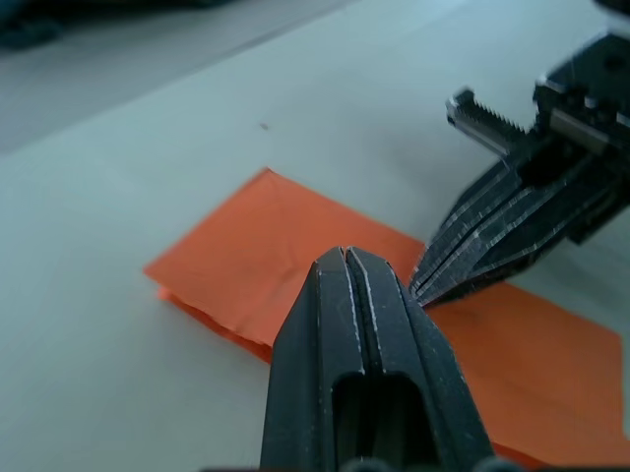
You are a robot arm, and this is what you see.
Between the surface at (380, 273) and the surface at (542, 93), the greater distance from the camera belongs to the surface at (542, 93).
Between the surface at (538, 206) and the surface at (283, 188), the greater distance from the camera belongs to the surface at (283, 188).
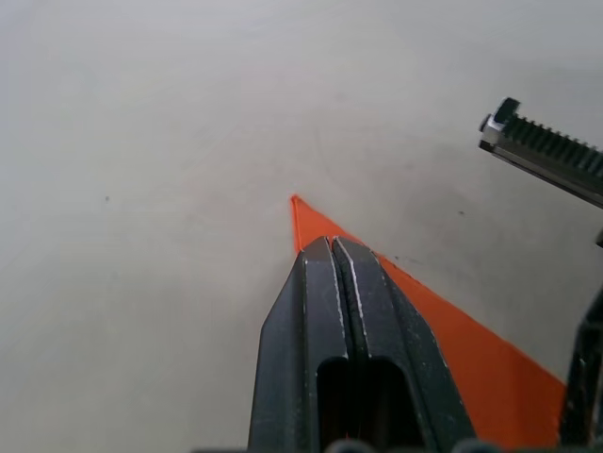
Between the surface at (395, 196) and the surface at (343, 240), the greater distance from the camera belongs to the surface at (395, 196).
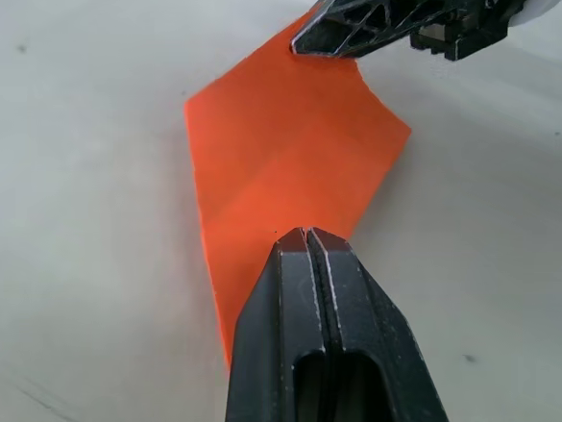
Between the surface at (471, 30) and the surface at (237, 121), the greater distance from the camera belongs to the surface at (471, 30).
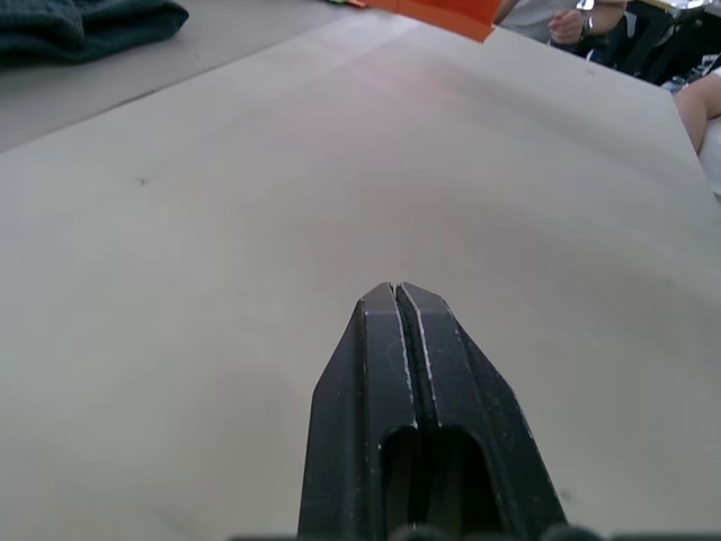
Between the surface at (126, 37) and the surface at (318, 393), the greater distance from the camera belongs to the surface at (126, 37).
